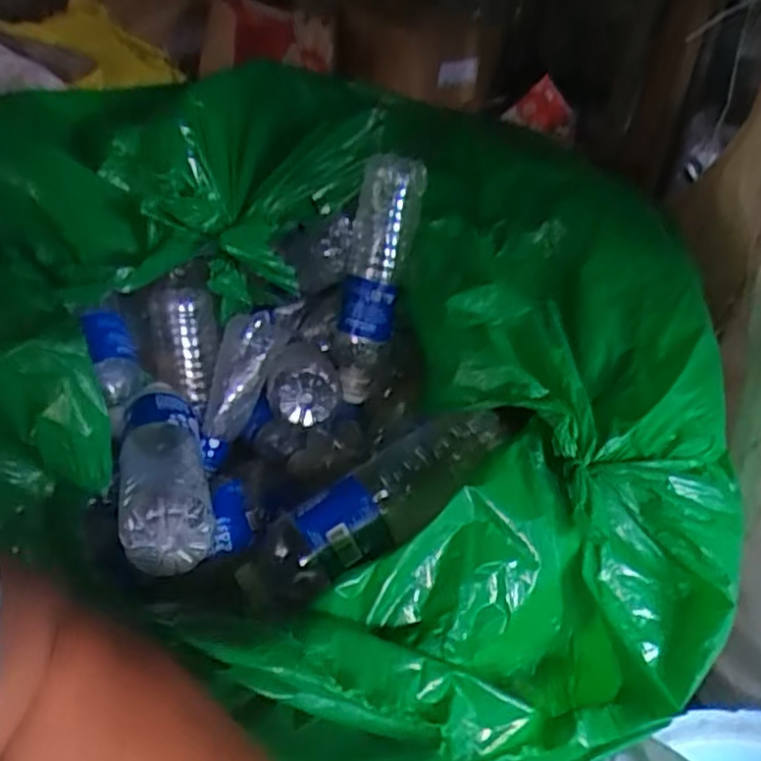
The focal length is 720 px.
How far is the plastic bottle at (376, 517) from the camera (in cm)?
50.0
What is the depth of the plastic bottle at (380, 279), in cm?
64.9
